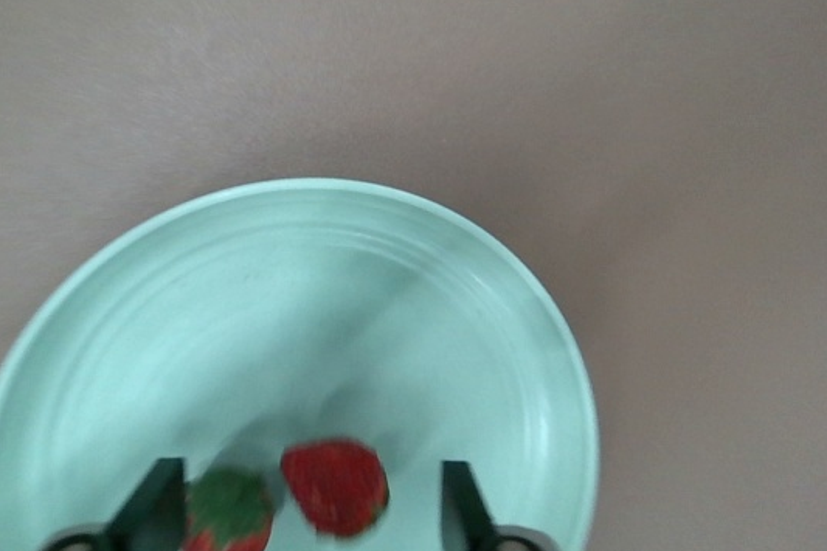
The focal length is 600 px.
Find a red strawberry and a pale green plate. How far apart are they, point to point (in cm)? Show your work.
Red strawberry: pixel (337, 480), depth ≈ 18.3 cm
Pale green plate: pixel (272, 314), depth ≈ 20.5 cm
Gap across the image ≈ 5.4 cm
Depth gap = 20.5 - 18.3 = 2.2 cm
Straight-line distance = √(gap across the image² + depth gap²) = √(5.4² + 2.2²) = 5.8 cm
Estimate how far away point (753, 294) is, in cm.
24.7
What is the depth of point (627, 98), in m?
0.228
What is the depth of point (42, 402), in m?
0.183
